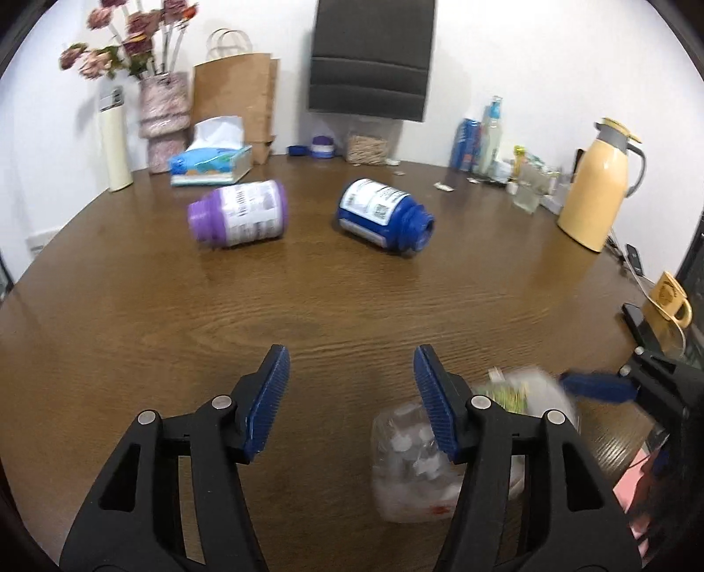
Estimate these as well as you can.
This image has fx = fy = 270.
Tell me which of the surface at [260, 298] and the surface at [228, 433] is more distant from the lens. Probably the surface at [260, 298].
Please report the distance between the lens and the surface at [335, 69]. Around 0.423 metres.
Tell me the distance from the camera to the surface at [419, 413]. Maybe 0.151 metres.
